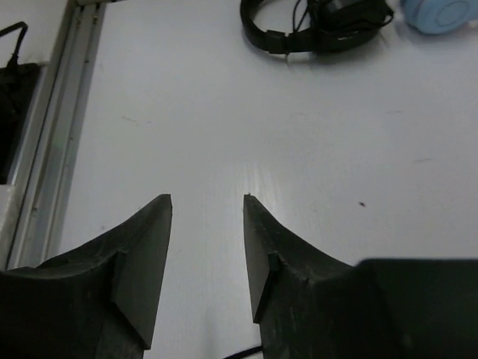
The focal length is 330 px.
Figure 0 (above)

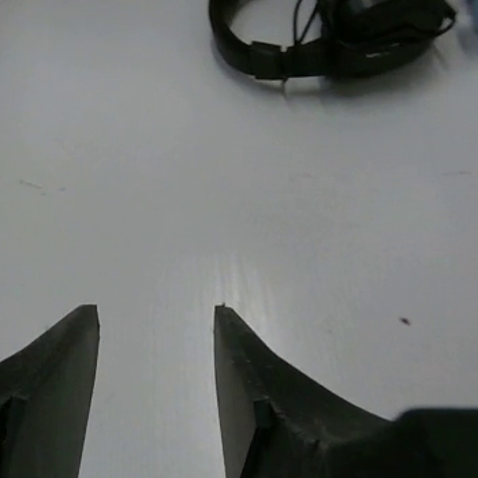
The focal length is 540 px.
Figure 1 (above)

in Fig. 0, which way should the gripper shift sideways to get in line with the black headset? right
